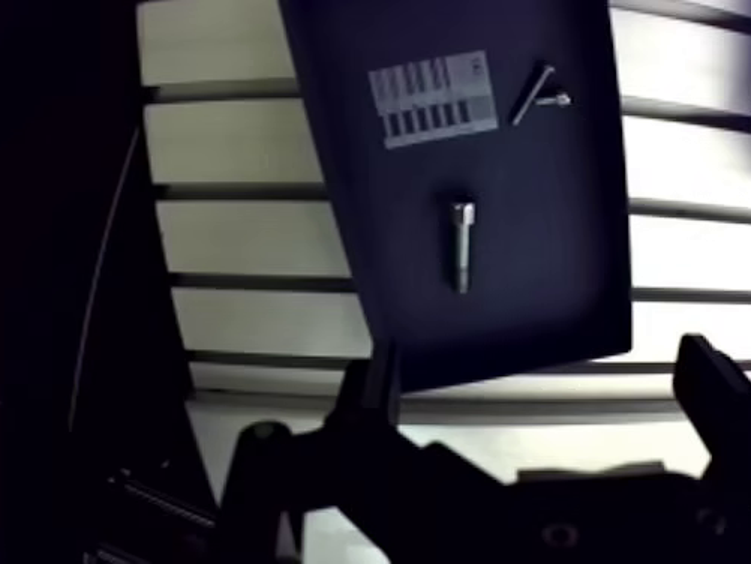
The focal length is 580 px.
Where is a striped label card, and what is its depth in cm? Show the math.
Position in the image: (433, 99)
Edges: (377, 110), (492, 88)
Size in pixels = sqrt((492 - 377)^2 + (110 - 88)^2) = 117 px
Physical size ≈ 5.1 cm
Distance = focal length * physical size / size in pixels = 580 * 5.1 / 117 = 25.3 cm
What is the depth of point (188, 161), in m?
0.26
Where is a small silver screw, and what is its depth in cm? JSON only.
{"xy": [555, 101], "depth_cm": 23.5}
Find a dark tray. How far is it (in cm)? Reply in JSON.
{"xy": [556, 255], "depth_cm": 27.9}
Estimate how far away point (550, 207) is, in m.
0.27
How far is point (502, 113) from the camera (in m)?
0.24
